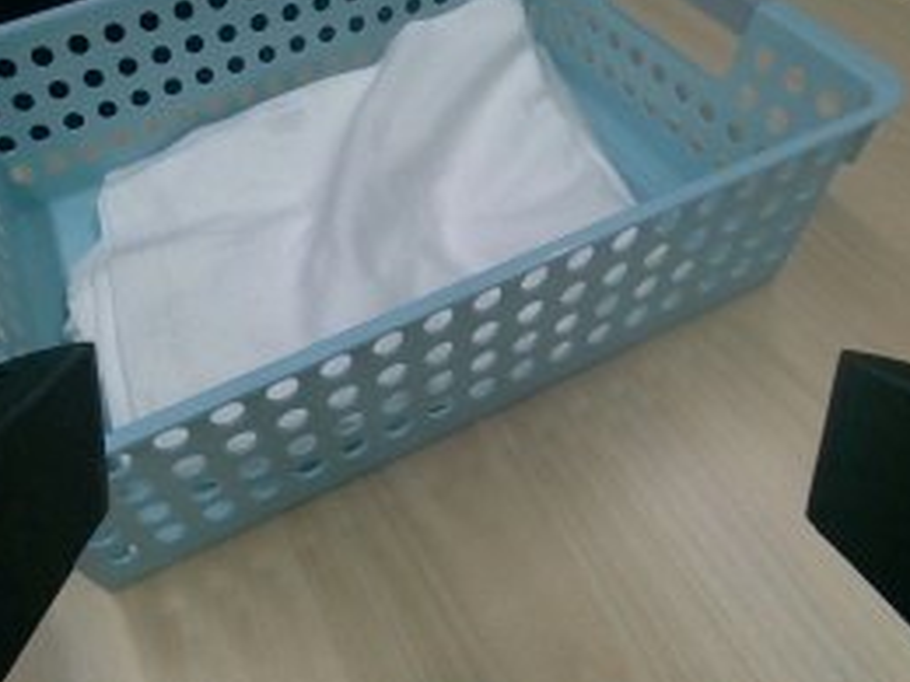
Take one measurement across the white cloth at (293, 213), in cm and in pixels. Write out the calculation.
Physical span ≈ 23.1 cm
Edges: (71, 311), (568, 93)
Span in the image = √((568 - 71)² + (311 - 93)²) = 543 px
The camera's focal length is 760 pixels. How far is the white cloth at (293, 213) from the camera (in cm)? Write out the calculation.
Distance from the camera = focal length × physical span / span in the image = 760 × 23.1 / 543 = 32.3 cm
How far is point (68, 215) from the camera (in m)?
0.35
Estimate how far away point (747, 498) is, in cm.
24.1
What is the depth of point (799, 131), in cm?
26.3
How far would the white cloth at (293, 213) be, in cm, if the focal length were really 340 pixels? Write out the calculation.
Distance from the camera = focal length × physical span / span in the image = 340 × 23.1 / 543 = 14.5 cm
